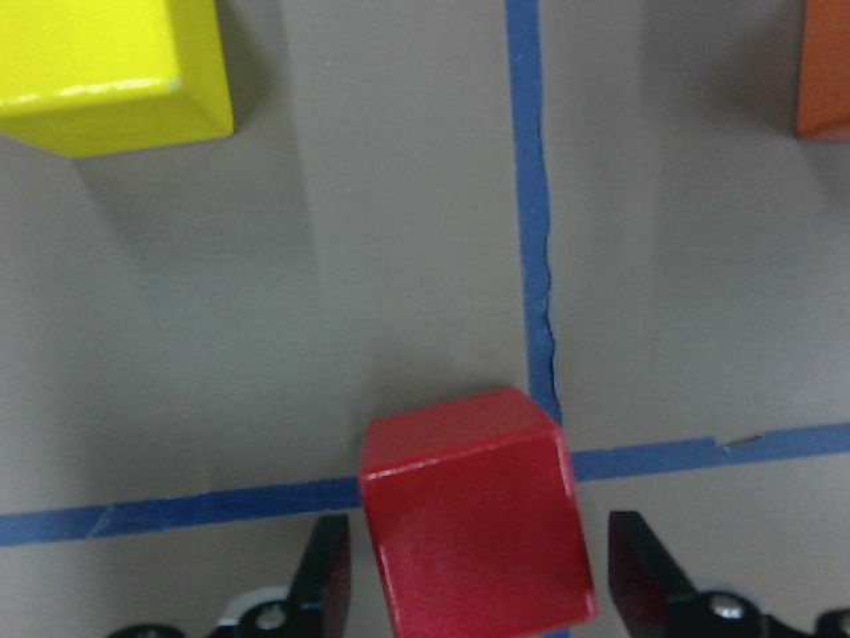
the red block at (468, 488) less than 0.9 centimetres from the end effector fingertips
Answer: no
